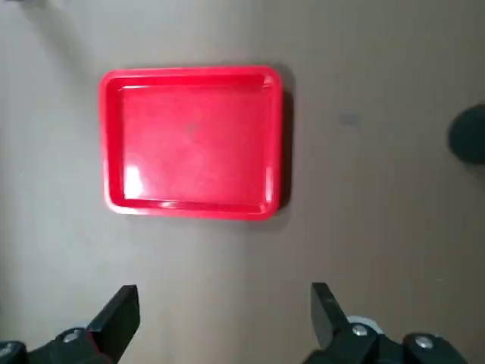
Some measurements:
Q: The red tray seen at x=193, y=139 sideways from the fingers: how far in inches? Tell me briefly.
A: 3.4 in left, approximately.
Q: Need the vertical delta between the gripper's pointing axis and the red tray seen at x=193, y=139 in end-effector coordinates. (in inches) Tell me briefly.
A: Move 3.5 in up.
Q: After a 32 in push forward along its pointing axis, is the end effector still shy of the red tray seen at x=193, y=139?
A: no
